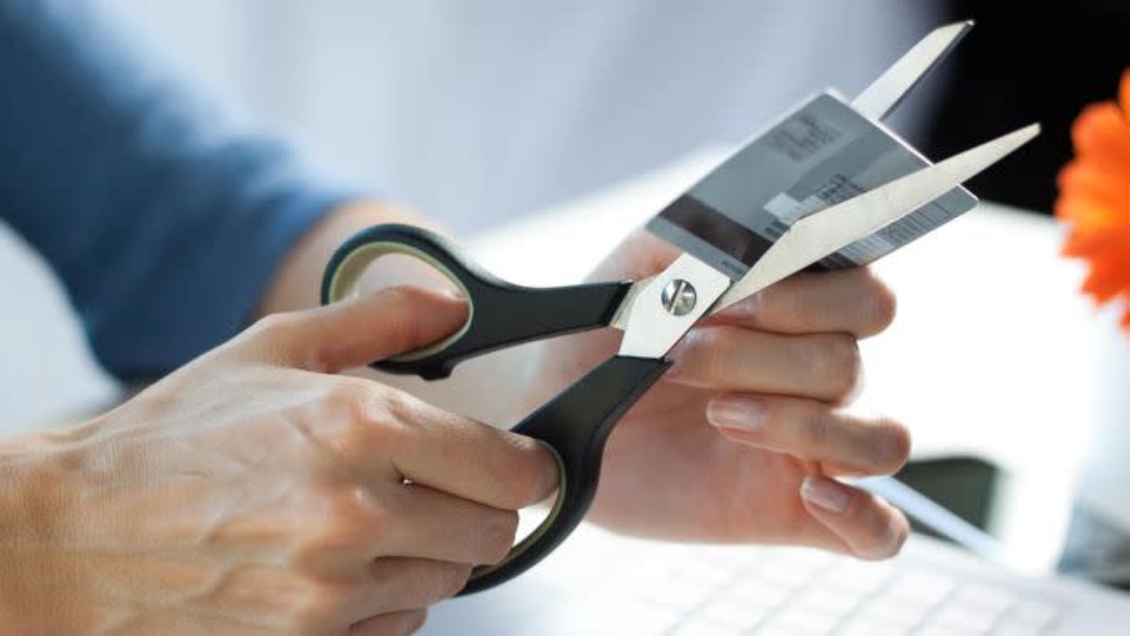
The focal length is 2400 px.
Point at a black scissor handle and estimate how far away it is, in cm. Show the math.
Pixel: (482, 295)
Edges: (325, 271), (603, 325)
Size in the image = sqrt((603 - 325)^2 + (325 - 271)^2) = 283 px
Actual size: about 7.5 cm
Distance from the camera = focal length * actual size / size in the image = 2400 * 7.5 / 283 = 63.6 cm
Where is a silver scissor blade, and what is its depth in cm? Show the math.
Pixel: (868, 215)
Edges: (710, 308), (1038, 124)
Size in the image = sqrt((1038 - 710)^2 + (308 - 124)^2) = 376 px
Actual size: about 9.2 cm
Distance from the camera = focal length * actual size / size in the image = 2400 * 9.2 / 376 = 58.7 cm
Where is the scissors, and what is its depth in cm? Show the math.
Pixel: (638, 305)
Edges: (382, 370), (1035, 124)
Size in the image = sqrt((1035 - 382)^2 + (370 - 124)^2) = 698 px
Actual size: about 17.9 cm
Distance from the camera = focal length * actual size / size in the image = 2400 * 17.9 / 698 = 61.5 cm
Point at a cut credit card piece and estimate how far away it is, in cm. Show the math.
Pixel: (799, 188)
Edges: (648, 225), (926, 161)
Size in the image = sqrt((926 - 648)^2 + (225 - 161)^2) = 285 px
Actual size: about 6.9 cm
Distance from the camera = focal length * actual size / size in the image = 2400 * 6.9 / 285 = 58.1 cm
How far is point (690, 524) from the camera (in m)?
0.697
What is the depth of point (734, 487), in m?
0.695
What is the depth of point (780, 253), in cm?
60.1
